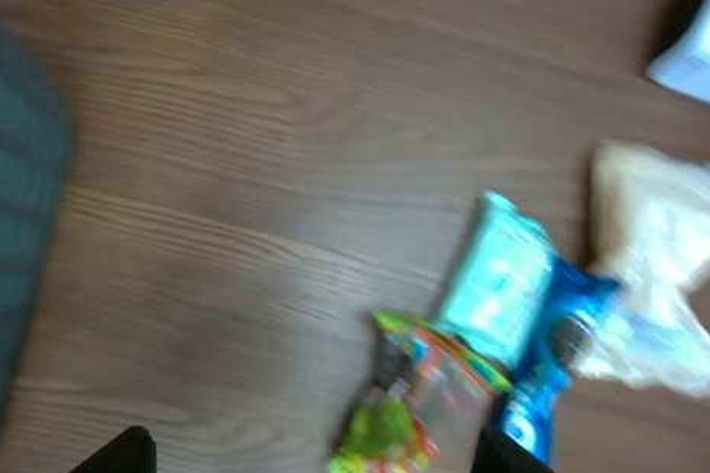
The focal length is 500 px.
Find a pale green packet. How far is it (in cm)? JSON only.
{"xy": [492, 305], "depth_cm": 41.0}
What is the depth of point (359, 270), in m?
0.434
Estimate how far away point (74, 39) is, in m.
0.422
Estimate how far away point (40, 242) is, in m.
0.394
